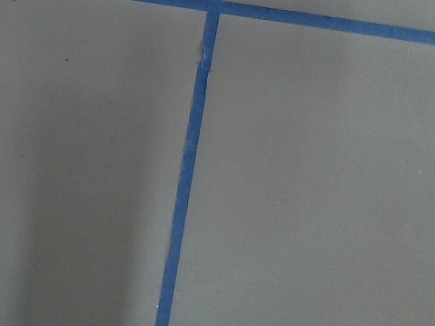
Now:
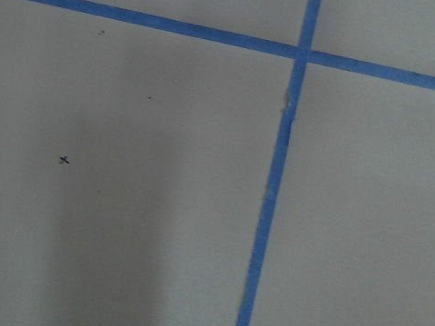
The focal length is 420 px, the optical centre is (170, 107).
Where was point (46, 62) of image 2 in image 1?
out of view
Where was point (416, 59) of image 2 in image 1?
[326, 4]
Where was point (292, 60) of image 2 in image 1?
[205, 12]
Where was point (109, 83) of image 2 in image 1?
[26, 45]
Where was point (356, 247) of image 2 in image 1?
[277, 192]
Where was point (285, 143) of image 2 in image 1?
[202, 95]
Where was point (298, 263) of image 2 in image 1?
[221, 212]
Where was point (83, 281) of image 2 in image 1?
[12, 241]
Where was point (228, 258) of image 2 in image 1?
[152, 210]
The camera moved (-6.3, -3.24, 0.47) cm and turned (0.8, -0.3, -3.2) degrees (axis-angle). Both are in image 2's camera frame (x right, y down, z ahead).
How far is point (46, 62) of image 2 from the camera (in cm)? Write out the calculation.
In image 1: out of view, so can't triangulate
Estimated depth ~ 34.2 cm
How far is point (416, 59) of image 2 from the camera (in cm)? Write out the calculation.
In image 1: (326, 4)
Lens distortion: small
Without the rotation = (326, 4) rotated by (-0.8, 0.3, 3.2) degrees = (333, 19)
Shift in x = 333 - 416 = -83 px
Pixels from centre = 333 - 170 = 163 px
Depth = (focal length * move right - pixels from centre * move ahead) / shift = (420 * (-6.3) - 163 * 0.47) / (-83) = (-2646 - 76.61) / (-83) = -2722.61 / (-83) = 32.8 cm
